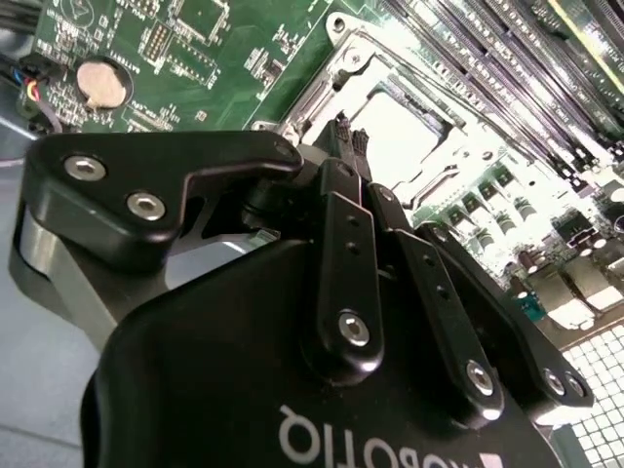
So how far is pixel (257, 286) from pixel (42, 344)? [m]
around 0.097 metres
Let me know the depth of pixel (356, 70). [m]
around 0.157 metres
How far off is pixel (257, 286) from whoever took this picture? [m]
around 0.078 metres
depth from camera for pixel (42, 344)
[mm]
around 127 millimetres
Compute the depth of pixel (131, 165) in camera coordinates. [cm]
around 8.1 centimetres
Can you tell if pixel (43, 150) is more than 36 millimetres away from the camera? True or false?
true
